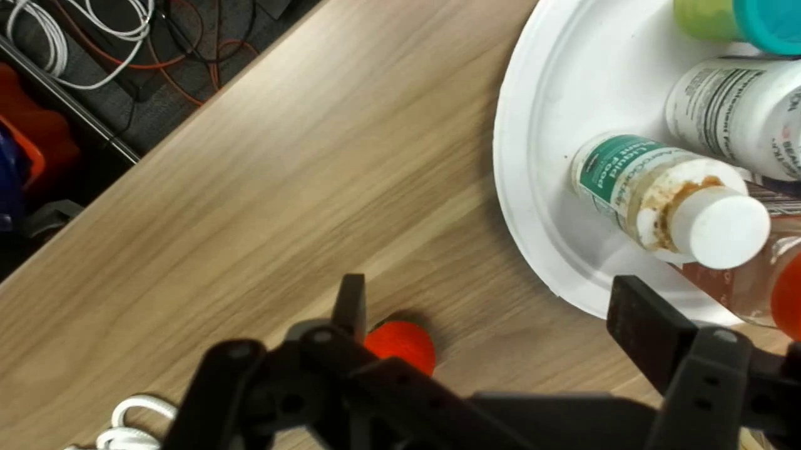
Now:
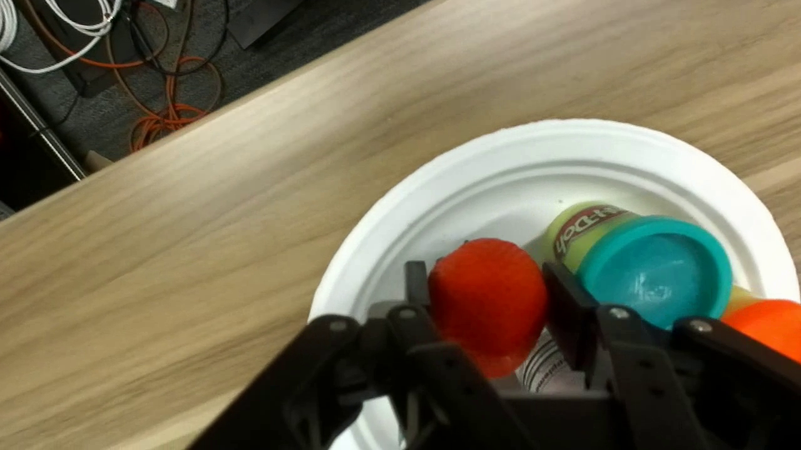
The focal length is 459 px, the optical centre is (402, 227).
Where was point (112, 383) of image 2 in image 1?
[319, 230]
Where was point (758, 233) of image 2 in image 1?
out of view
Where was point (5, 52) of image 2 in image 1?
[62, 75]
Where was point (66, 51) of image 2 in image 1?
[115, 61]
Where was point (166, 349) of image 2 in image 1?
[361, 189]
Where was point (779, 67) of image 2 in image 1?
out of view
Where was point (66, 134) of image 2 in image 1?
[132, 141]
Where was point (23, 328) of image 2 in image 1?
[240, 192]
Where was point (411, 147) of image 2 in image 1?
out of view
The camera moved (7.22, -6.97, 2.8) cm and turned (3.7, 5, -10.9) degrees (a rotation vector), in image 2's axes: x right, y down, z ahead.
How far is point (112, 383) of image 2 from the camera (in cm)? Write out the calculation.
Match in image 1: (319, 230)
Lens distortion: small
Corrected for the turn = (319, 230) rotated by (-3.7, -5, 10.9) degrees = (275, 240)
Disparity in x = 275 - 112 = 163 px
Pixels from centre = 275 - 402 = -127 px
Depth = (focal length * move right - pixels from centre * move ahead) / disparity = (459 * 7.22 - (-127) * 2.8) / 163 = (3313.98 - (-355.6)) / 163 = 3669.58 / 163 = 22.5 cm
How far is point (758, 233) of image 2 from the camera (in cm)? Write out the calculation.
Match in image 1: out of view, so can't triangulate
Depth by eye: about 18.9 cm
